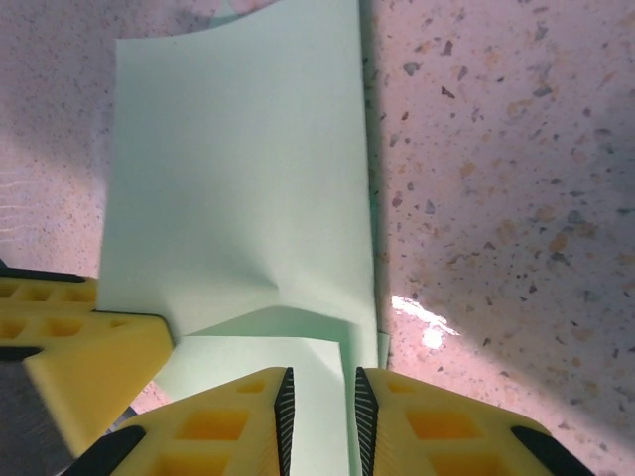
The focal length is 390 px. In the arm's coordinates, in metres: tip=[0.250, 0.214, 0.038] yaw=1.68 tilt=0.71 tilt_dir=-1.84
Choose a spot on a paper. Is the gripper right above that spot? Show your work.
Paper: at (238, 178)
Going straight down, the gripper lands at: (393, 335)
Gap right in the image ≈ -0.057 m
Gap up in the image ≈ 0.047 m
Image right, in the arm's axes = (cos(yaw), sin(yaw)) = (cos(1.68), sin(1.68)) = (-0.109, 0.994)
Image up, in the arm's axes = (-sin(yaw), cos(yaw)) = (-0.994, -0.109)
Move = gap right × image right + gap up × image up = -0.057 × (-0.109, 0.994) + 0.047 × (-0.994, -0.109) = (-0.041, -0.062) m
Goal = tip + move = (0.250, 0.214) + (-0.041, -0.062) = (0.209, 0.152) m
Distance to move = √((-0.041)² + (-0.062)²) = 0.074 m
Lined up (within 0.02 m)? 0.074 ≥ 0.02, so no
